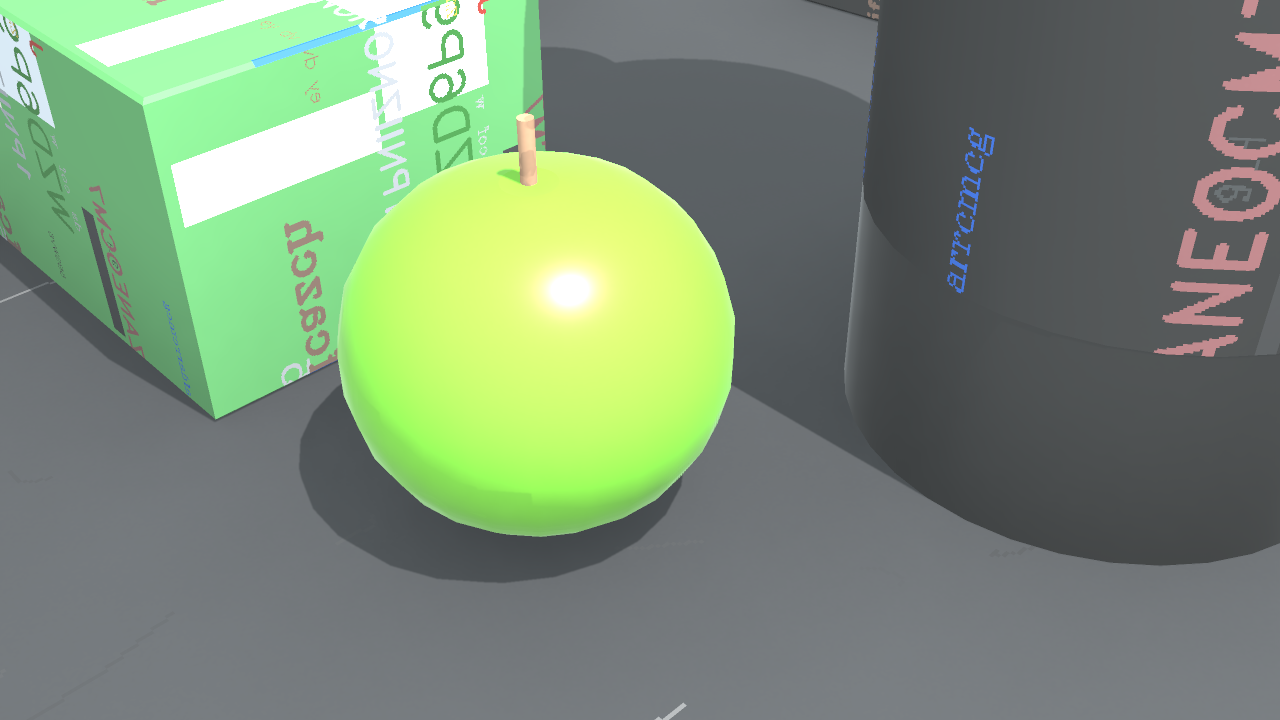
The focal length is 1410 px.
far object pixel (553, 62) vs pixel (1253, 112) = pixel (553, 62)
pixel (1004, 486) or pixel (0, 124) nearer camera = pixel (1004, 486)
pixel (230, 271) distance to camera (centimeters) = 23.6
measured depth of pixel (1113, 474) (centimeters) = 20.9
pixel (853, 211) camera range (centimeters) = 30.7
